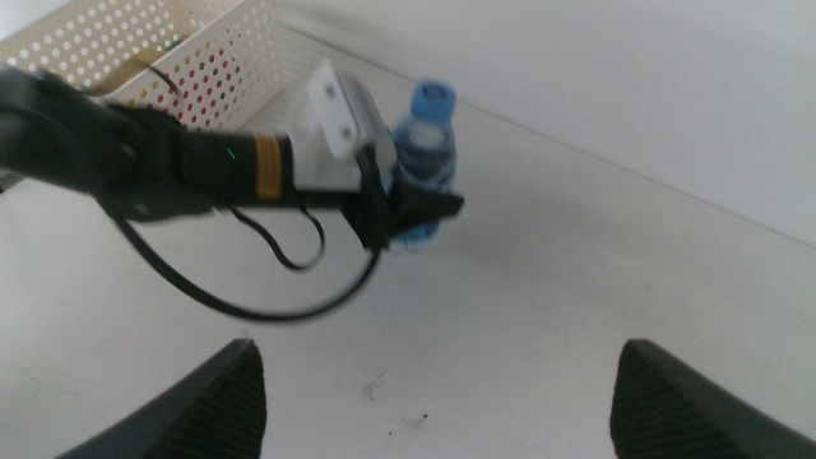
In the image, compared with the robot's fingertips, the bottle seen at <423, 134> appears higher.
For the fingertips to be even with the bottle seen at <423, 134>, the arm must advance 335 millimeters.
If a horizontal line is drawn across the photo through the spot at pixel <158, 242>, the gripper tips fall below it.
